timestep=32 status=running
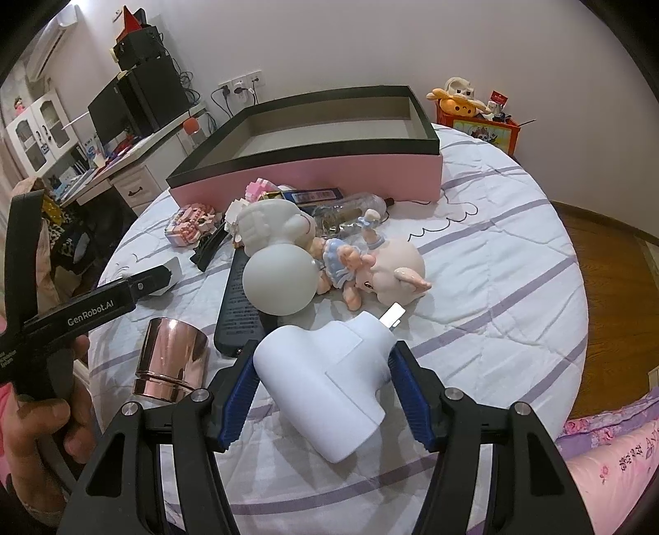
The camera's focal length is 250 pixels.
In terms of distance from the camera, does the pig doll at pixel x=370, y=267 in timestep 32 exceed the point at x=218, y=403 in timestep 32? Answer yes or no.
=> Yes
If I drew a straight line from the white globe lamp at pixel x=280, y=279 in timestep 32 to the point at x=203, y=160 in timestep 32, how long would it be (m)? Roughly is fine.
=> 0.26
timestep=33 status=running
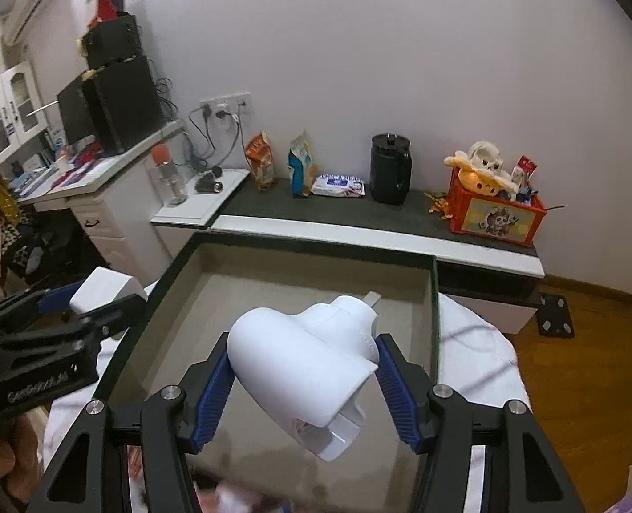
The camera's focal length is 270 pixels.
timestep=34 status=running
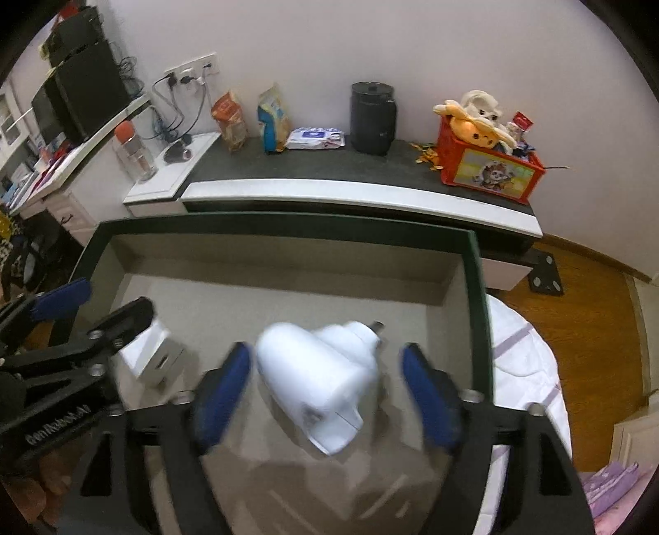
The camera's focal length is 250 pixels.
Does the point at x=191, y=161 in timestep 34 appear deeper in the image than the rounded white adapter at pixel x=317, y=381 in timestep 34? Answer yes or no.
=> Yes
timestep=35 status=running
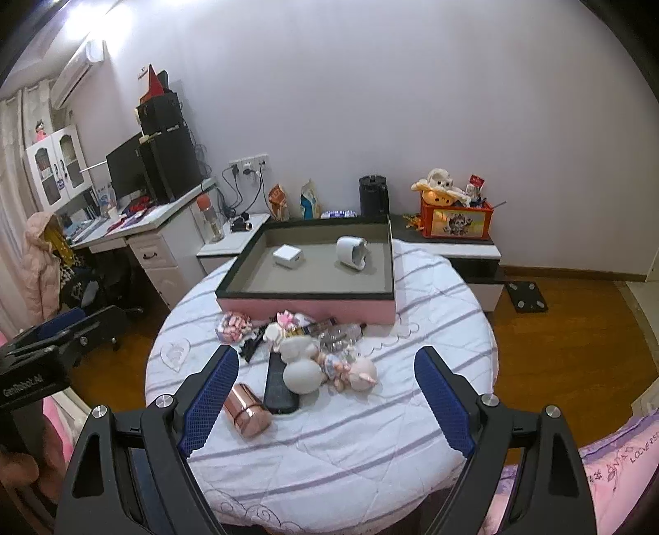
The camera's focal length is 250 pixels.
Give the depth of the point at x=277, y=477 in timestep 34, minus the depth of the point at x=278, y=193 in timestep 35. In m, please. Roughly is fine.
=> -1.16
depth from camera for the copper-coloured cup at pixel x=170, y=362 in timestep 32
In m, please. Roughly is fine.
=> 0.12
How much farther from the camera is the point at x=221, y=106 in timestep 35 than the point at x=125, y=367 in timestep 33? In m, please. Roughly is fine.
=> 0.84
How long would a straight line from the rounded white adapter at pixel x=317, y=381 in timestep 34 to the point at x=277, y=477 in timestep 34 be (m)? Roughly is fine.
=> 0.08
